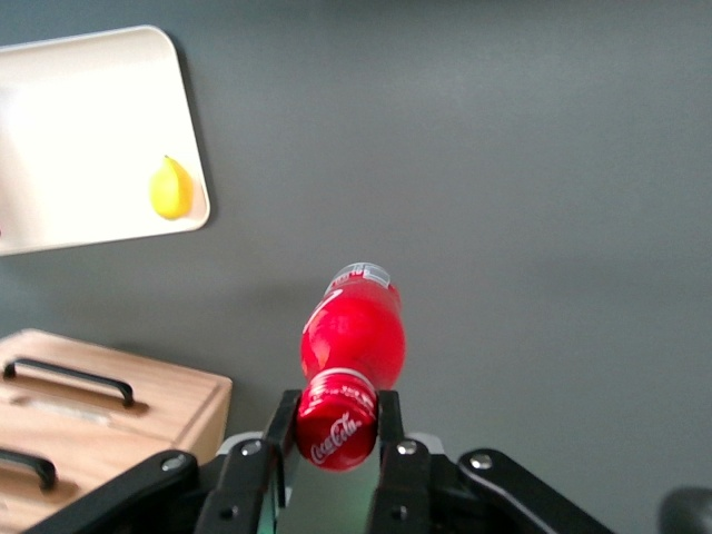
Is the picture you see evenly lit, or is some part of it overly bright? Overly bright at the upper left
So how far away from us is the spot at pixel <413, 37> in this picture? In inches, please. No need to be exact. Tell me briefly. Its depth is about 21 inches.
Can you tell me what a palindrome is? A palindrome is a word or phrase that reads the same forwards and backwards.
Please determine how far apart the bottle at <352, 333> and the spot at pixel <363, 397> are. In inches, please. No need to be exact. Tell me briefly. approx 2 inches
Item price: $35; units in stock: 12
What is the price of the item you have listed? The item's price is $35.
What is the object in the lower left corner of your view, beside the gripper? A wooden box-like piece with black handles
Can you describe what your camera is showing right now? My black gripper is around a red Coca-Cola bottle above a grey surface, with a pale tray holding a yellow item and a wooden piece with black handles off to the left.
